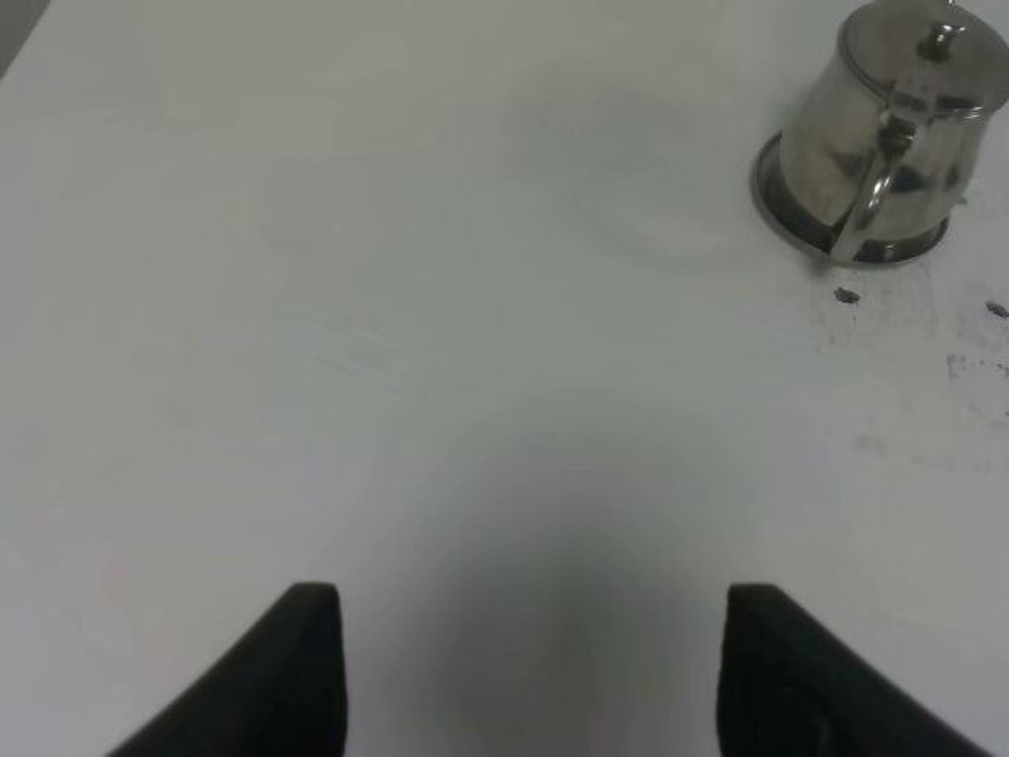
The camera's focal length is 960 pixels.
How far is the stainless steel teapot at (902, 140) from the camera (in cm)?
41.3
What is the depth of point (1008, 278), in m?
0.44
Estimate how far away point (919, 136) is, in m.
0.39
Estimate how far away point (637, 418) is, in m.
0.39
